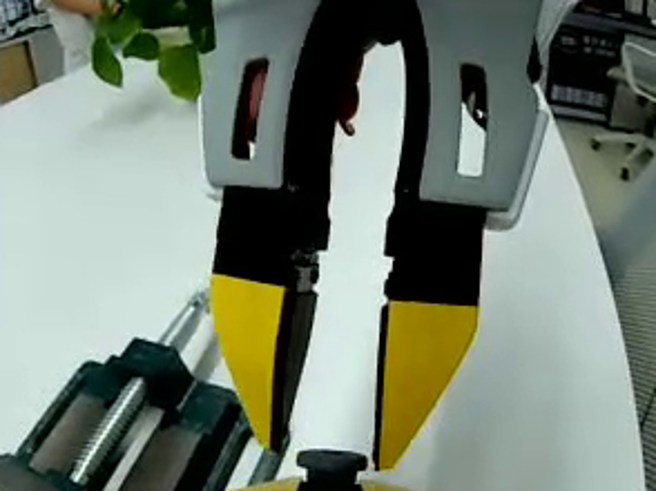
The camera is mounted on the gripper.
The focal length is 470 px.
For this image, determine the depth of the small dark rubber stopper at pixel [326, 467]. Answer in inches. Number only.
4.3

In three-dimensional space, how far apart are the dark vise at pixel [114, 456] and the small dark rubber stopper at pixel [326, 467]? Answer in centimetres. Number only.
12.6

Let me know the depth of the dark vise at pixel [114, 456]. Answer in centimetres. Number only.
18.1

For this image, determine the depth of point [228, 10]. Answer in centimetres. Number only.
11.2

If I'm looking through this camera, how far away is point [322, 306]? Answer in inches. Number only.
11.8

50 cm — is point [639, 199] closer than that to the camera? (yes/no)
yes

